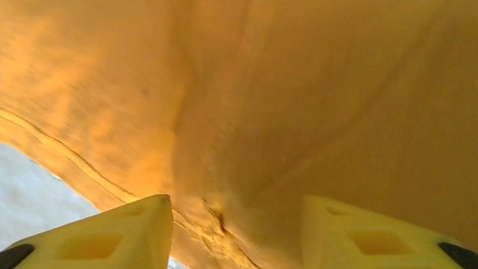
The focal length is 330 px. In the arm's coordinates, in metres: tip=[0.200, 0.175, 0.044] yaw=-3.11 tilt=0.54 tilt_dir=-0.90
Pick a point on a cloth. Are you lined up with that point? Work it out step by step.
Cloth: at (239, 51)
Where the gripper would land: (261, 181)
Gap right in the picture ≈ -0.008 m
Gap up in the picture ≈ 0.048 m
Picture right, in the arm's axes = (cos(yaw), sin(yaw)) = (cos(-3.11), sin(-3.11)) = (-1.000, -0.032)
Picture up, in the arm's axes = (-sin(yaw), cos(yaw)) = (0.032, -1.000)
Move = gap right × picture right + gap up × picture up = -0.008 × (-1.000, -0.032) + 0.048 × (0.032, -1.000) = (0.010, -0.048) m
Goal = tip + move = (0.200, 0.175) + (0.010, -0.048) = (0.210, 0.127) m
Distance to move = √(0.010² + (-0.048)²) = 0.049 m
Lined up (within 0.02 m)? 0.049 ≥ 0.02, so no
